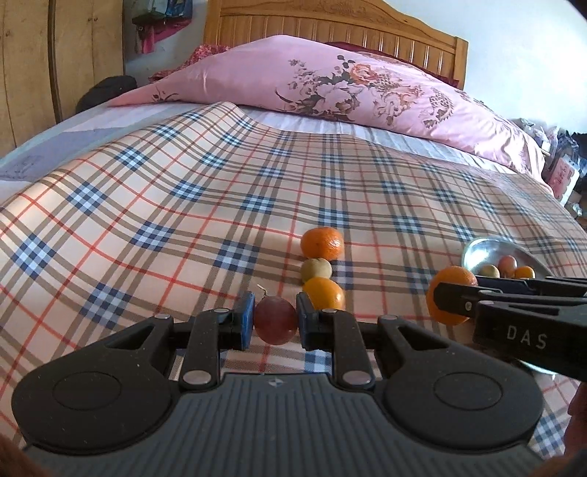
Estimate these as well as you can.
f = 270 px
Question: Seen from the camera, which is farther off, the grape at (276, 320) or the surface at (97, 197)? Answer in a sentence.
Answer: As for the grape at (276, 320) and the surface at (97, 197), the farther away is the surface at (97, 197).

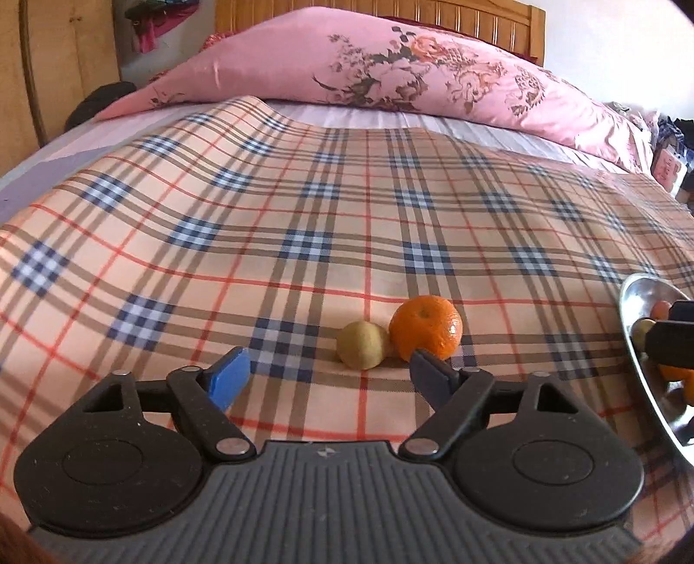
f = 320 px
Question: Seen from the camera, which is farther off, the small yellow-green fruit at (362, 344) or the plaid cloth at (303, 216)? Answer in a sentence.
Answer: As for the small yellow-green fruit at (362, 344) and the plaid cloth at (303, 216), the farther away is the plaid cloth.

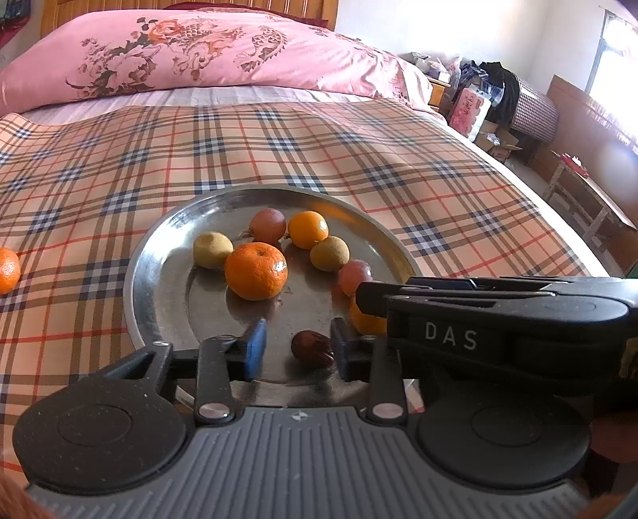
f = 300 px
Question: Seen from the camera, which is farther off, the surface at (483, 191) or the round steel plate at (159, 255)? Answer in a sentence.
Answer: As for the surface at (483, 191) and the round steel plate at (159, 255), the farther away is the surface at (483, 191).

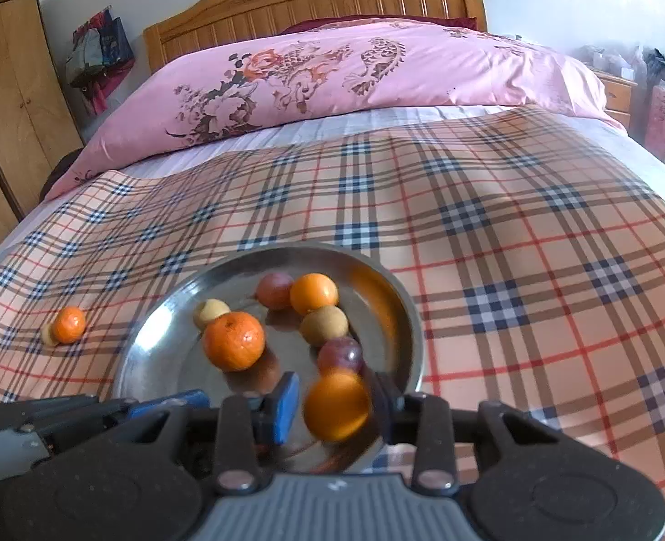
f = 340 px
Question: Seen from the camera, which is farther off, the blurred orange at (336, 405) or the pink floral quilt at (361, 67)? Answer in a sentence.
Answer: As for the blurred orange at (336, 405) and the pink floral quilt at (361, 67), the farther away is the pink floral quilt.

